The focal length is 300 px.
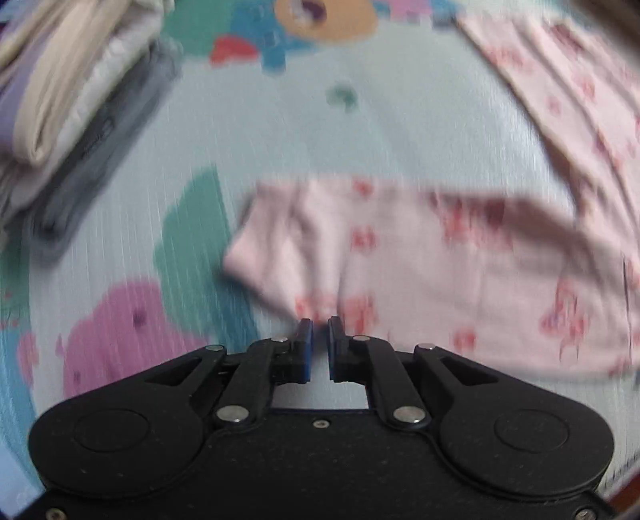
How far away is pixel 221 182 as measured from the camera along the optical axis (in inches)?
7.75

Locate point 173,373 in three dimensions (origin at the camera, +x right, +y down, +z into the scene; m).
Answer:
(-0.045, 0.035, 0.078)

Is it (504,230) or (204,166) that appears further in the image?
(204,166)

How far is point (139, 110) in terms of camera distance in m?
0.21

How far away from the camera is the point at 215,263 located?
184 millimetres

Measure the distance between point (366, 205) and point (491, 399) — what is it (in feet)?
0.45

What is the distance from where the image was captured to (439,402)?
0.07 m

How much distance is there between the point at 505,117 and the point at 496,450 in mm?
220

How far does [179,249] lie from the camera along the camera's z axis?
0.19 m

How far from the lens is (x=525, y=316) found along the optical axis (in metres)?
0.15

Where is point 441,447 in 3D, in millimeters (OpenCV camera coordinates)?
(25, 39, 49)

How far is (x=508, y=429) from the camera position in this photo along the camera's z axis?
0.05 metres

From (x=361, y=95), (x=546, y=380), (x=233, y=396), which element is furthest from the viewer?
(x=361, y=95)

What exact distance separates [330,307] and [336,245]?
0.116 ft

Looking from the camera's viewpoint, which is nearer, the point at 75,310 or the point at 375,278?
the point at 375,278

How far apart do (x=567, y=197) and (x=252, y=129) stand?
0.778 feet

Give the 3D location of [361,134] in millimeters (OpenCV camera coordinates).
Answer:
(27, -85, 188)

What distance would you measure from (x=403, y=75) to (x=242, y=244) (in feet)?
0.58

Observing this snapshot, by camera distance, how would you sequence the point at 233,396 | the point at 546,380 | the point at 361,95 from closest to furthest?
1. the point at 233,396
2. the point at 546,380
3. the point at 361,95

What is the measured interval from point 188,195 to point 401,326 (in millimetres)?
170

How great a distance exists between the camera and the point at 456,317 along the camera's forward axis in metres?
0.16

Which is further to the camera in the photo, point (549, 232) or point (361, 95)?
point (361, 95)

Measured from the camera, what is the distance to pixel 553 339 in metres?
0.14
